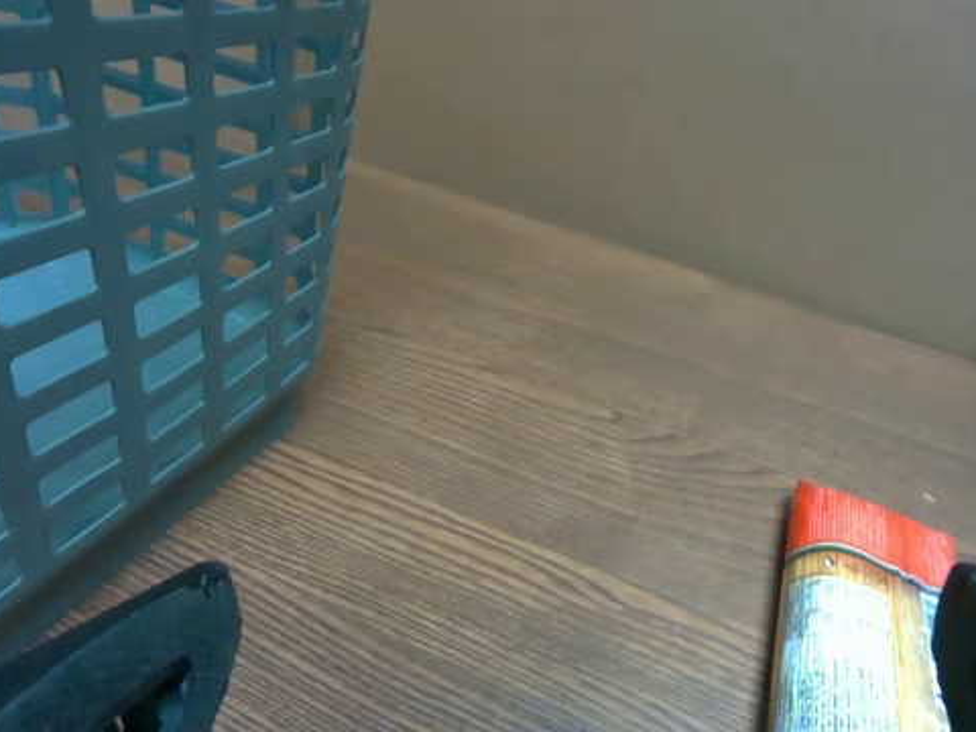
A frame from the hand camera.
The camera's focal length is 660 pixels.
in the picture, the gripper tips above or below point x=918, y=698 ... above
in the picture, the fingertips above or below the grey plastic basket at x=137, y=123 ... below
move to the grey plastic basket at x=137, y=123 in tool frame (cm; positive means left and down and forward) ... [+11.3, -5.5, +11.0]
